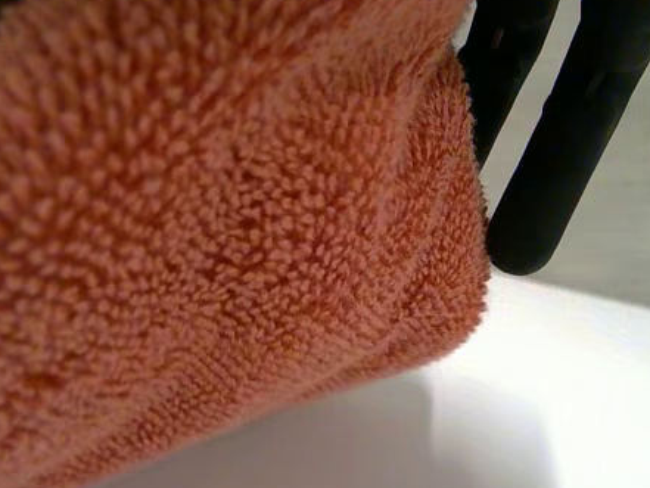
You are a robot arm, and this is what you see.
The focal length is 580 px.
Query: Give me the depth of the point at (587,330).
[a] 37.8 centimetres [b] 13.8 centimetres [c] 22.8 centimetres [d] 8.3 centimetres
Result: a
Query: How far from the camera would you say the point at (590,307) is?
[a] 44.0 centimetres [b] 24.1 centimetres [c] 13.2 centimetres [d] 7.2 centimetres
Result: a
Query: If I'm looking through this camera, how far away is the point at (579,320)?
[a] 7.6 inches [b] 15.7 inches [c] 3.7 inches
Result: b
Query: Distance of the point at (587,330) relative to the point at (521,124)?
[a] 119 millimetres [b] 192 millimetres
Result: b
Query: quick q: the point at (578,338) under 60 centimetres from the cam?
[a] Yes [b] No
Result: a
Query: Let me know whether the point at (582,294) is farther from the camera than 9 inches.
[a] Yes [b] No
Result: a
